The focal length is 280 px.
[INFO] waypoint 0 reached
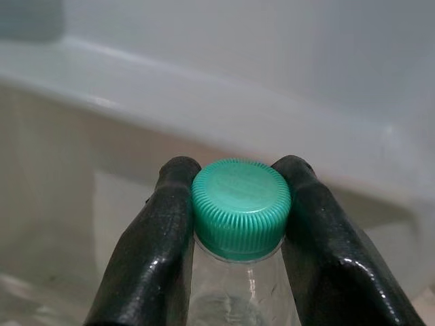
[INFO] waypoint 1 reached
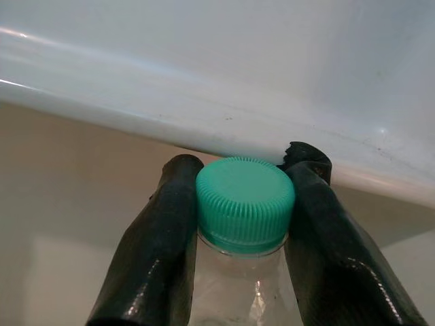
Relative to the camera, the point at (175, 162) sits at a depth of 8.9 centimetres.
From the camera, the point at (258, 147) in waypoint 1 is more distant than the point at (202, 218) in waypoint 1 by 2.3 centimetres.
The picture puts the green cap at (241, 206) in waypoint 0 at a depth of 7.4 centimetres.
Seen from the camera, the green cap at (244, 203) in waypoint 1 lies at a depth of 7.3 centimetres.
